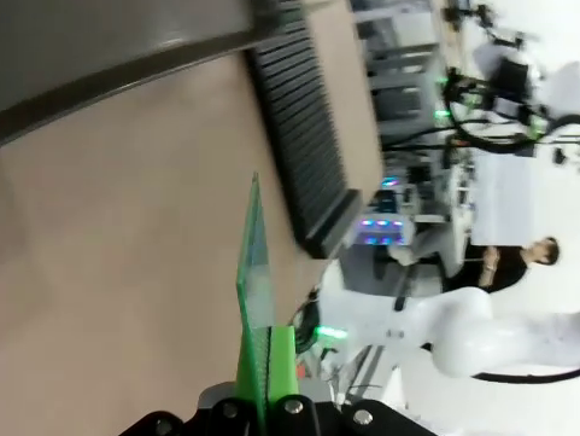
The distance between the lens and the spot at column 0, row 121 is 10 inches.
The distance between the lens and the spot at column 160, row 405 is 16 inches.
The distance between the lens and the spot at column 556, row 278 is 146 inches.
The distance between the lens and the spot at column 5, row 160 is 11 inches.
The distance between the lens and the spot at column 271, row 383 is 5 inches.
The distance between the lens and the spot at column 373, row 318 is 36 inches.
